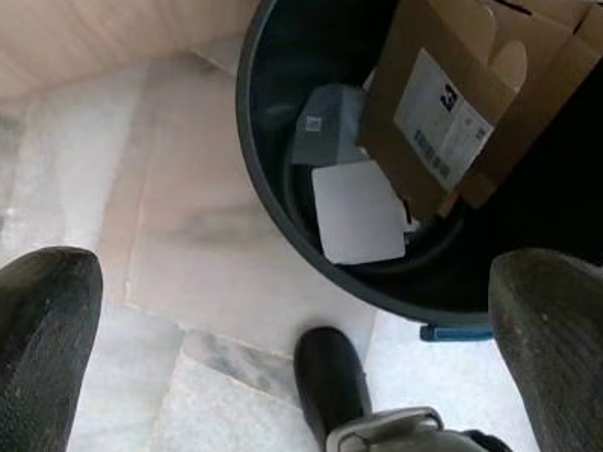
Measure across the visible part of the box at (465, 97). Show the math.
Real size ≈ 14.9 cm
Edges: (377, 68), (547, 125)
Size in the image = √((547 − 377)² + (125 − 68)²) = 179 px
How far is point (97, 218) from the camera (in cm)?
66.4
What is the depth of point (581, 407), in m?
0.07
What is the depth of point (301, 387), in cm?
62.3
